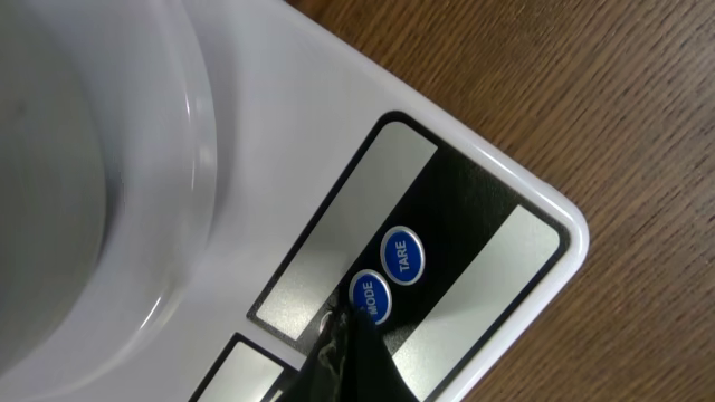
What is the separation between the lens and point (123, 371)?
0.108 metres

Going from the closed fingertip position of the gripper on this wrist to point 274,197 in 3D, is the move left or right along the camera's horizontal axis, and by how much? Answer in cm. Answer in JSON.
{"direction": "left", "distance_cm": 2.0}

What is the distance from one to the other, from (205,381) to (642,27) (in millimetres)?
153

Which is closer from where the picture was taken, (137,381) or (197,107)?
(197,107)

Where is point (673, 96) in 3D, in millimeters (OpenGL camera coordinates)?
(81, 27, -93)

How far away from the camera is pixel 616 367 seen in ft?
0.340

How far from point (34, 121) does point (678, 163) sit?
0.520 ft

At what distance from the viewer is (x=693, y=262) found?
0.096 meters

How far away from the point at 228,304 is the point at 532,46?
10.9 cm

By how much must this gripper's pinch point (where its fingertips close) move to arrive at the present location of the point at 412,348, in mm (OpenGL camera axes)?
(16, -6, -2)

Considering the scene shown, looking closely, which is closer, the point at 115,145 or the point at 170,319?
the point at 115,145

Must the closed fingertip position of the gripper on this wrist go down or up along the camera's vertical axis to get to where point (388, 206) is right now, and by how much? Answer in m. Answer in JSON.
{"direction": "up", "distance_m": 0.033}

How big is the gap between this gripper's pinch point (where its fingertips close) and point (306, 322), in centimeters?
1.3

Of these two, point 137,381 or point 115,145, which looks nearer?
point 115,145

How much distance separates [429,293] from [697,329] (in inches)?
2.97

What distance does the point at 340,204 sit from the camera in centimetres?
9.1

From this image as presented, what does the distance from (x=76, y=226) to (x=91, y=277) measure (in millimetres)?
13

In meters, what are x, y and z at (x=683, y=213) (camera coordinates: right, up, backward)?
(0.086, -0.003, -0.095)

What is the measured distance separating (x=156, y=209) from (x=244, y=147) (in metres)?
0.025

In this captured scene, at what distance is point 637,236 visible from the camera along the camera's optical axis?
0.098 meters

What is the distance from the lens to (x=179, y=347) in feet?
0.341

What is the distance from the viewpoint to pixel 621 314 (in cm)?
10.1

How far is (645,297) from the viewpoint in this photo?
0.100m

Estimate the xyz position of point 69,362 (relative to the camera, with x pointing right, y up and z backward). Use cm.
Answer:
(-7.7, -4.3, -9.6)

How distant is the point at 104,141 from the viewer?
0.261ft
